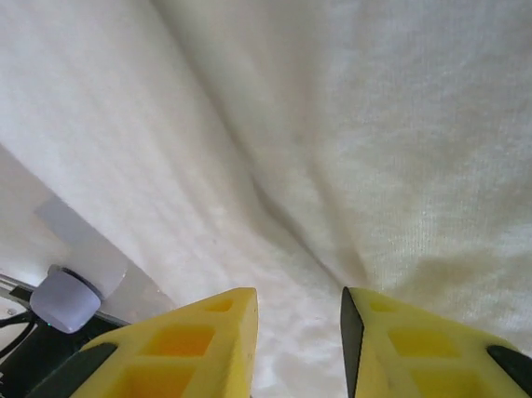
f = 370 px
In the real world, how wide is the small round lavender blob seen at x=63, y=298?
1.6 inches.

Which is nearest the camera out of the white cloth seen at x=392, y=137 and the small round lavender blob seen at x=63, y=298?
The white cloth.

